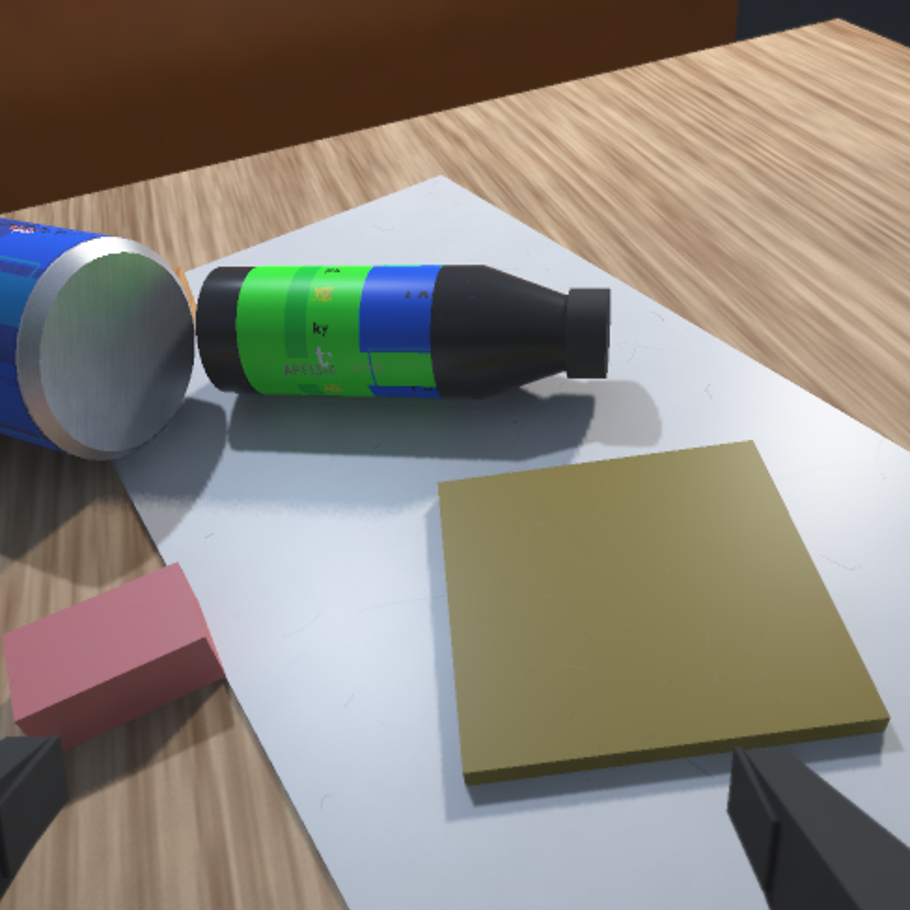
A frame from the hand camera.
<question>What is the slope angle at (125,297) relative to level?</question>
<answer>about 90°</answer>
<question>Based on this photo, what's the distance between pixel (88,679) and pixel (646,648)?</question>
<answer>about 141 mm</answer>
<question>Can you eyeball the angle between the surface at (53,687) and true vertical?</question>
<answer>about 90°</answer>
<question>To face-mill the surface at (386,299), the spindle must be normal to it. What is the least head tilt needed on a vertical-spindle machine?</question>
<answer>about 28°</answer>
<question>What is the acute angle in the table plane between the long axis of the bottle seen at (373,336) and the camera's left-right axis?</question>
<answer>about 10°</answer>
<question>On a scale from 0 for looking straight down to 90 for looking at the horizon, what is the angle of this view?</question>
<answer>about 49°</answer>
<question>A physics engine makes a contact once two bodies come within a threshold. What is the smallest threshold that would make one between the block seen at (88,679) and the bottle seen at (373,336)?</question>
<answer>about 84 mm</answer>
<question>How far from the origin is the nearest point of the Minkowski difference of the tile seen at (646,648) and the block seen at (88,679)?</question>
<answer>about 62 mm</answer>
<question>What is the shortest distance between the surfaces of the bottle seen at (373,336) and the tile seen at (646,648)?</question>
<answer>about 32 mm</answer>
